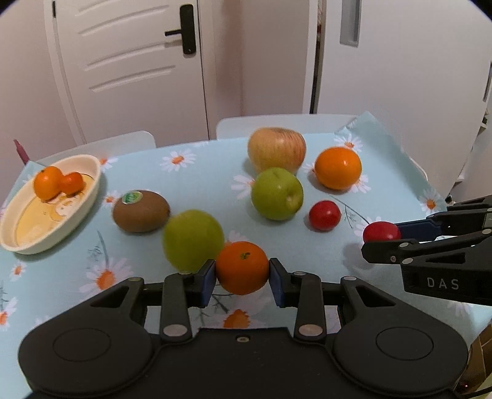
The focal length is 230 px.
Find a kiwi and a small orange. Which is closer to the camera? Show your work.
Kiwi: pixel (140, 211), depth ≈ 21.1 cm
Small orange: pixel (241, 265), depth ≈ 13.3 cm
Compare the depths: 13.3 < 21.1
Closer to the camera: small orange
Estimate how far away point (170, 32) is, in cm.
78.1
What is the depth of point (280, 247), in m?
0.217
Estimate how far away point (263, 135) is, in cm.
25.8
